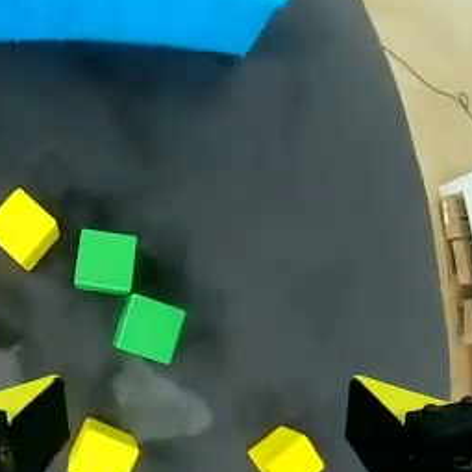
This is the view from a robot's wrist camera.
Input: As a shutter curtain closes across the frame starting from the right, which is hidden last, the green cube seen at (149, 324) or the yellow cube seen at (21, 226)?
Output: the yellow cube
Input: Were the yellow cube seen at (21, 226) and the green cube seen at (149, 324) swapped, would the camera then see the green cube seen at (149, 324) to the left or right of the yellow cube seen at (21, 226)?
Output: left
